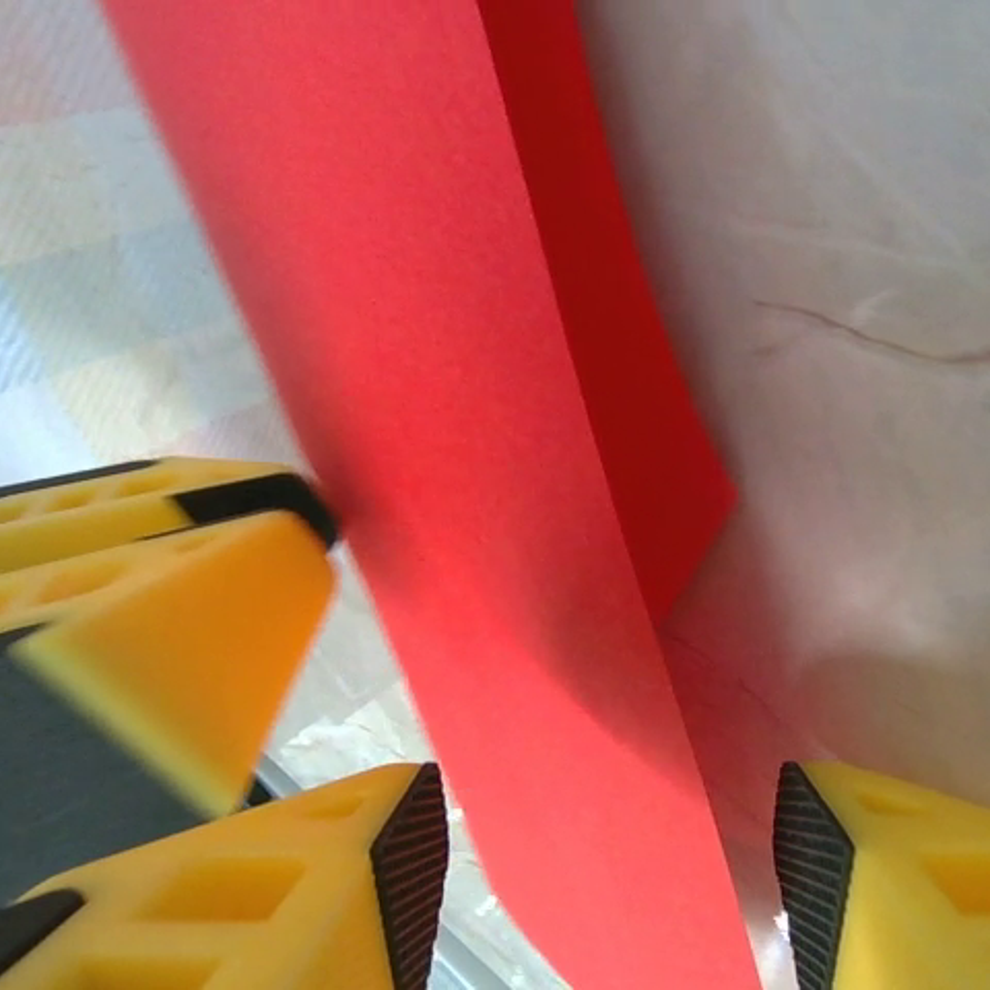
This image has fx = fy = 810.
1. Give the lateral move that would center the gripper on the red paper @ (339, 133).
Maybe 3cm to the left.
